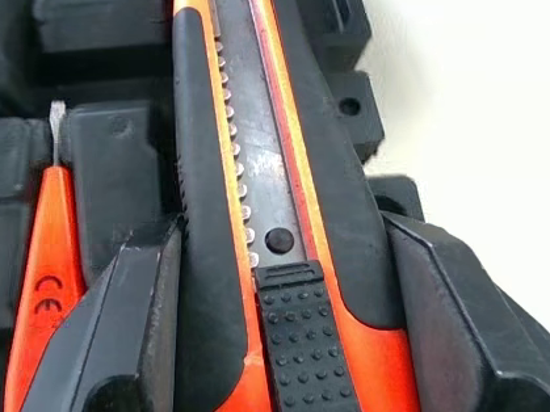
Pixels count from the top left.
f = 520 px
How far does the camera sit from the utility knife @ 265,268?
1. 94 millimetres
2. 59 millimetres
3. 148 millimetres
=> 1
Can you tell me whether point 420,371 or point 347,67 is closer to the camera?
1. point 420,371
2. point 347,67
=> 1
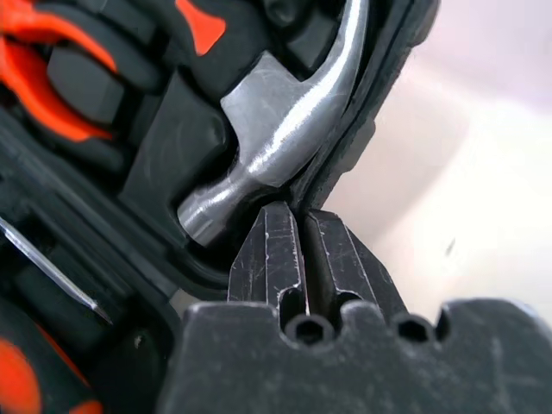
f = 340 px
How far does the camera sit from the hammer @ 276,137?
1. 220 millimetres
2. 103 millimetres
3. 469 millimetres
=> 2
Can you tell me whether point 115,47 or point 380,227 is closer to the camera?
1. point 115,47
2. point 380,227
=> 1
